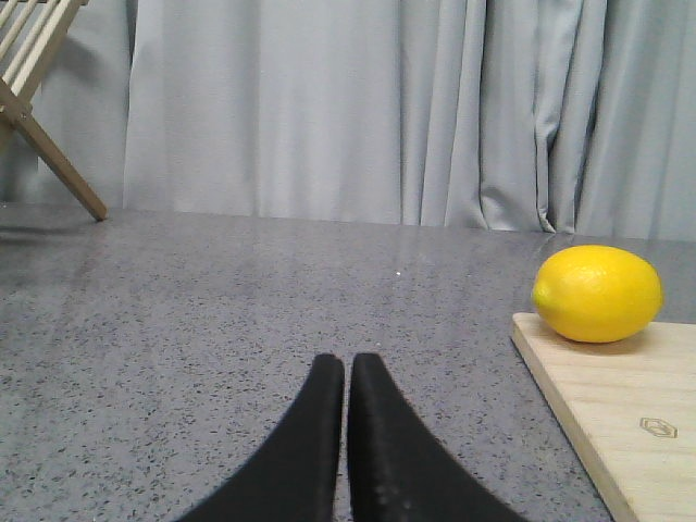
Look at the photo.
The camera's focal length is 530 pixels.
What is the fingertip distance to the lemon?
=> Around 10.5 in, I'd say.
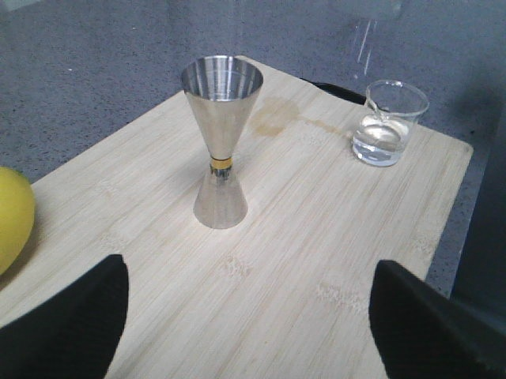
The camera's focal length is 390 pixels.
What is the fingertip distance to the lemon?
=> Around 7.2 in, I'd say.
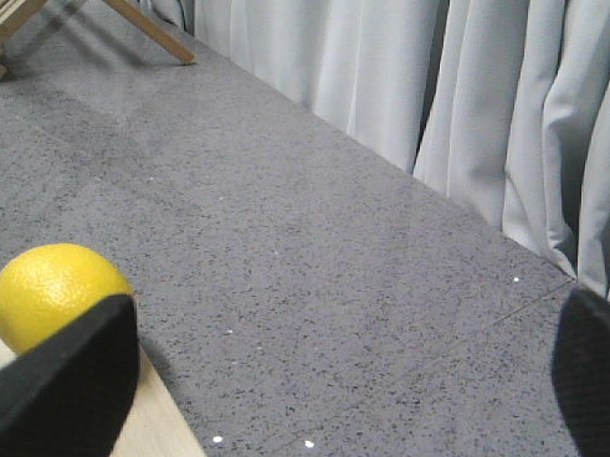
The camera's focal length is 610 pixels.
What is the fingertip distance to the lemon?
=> Around 10.1 in, I'd say.
